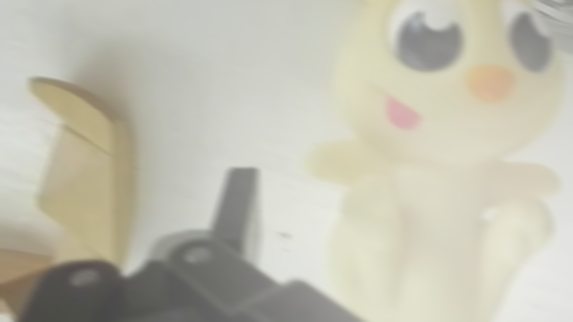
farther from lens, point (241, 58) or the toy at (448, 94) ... point (241, 58)
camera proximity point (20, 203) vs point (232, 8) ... point (232, 8)
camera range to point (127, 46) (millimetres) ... 188
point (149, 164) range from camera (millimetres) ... 203
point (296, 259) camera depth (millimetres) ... 213
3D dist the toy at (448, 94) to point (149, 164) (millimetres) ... 104
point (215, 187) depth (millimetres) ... 205
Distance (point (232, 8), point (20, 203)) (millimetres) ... 97
